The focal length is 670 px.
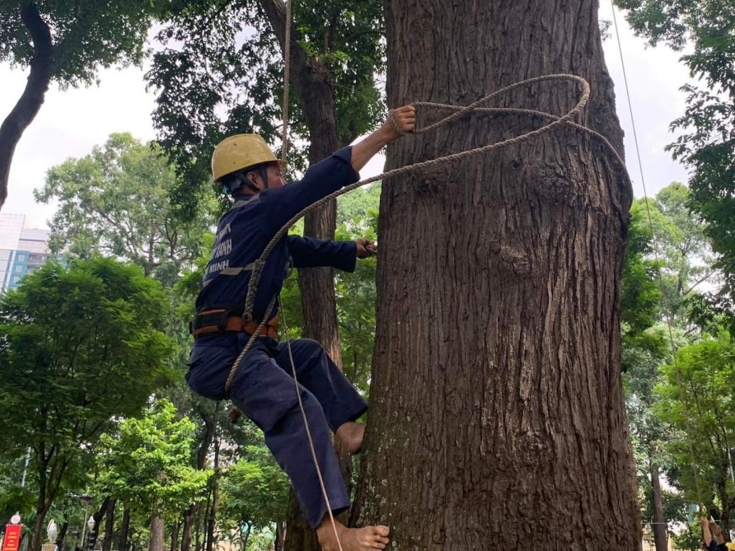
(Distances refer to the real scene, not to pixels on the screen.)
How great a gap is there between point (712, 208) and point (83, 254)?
2047cm

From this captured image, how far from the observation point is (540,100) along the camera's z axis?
208 centimetres

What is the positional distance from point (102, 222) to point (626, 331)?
779 inches

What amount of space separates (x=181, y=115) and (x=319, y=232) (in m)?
4.02

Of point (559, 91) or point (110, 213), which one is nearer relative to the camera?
point (559, 91)

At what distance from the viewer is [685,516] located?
31707 millimetres

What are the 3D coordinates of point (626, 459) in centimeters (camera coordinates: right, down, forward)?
(72, 51, 183)

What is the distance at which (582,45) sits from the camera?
2.21 metres

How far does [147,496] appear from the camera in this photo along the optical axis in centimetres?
2182

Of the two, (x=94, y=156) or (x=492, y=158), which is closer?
(x=492, y=158)

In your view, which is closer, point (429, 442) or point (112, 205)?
point (429, 442)

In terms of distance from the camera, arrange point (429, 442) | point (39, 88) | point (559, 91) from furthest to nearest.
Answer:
point (39, 88), point (559, 91), point (429, 442)

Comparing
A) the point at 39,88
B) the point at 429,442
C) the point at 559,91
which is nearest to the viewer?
the point at 429,442

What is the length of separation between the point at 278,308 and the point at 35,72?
1072 centimetres

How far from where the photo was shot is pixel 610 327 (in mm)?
1952

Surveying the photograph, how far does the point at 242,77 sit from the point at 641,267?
7.62 metres

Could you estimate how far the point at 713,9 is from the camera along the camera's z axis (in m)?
11.5

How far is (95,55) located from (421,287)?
11612 mm

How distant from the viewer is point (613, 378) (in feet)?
6.16

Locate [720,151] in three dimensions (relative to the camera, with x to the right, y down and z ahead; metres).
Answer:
(5.40, -1.90, 9.75)

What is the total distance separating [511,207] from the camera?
77.1 inches

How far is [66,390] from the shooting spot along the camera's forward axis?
37.6 feet

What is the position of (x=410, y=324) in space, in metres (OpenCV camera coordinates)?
(0.13, 0.14, 1.96)
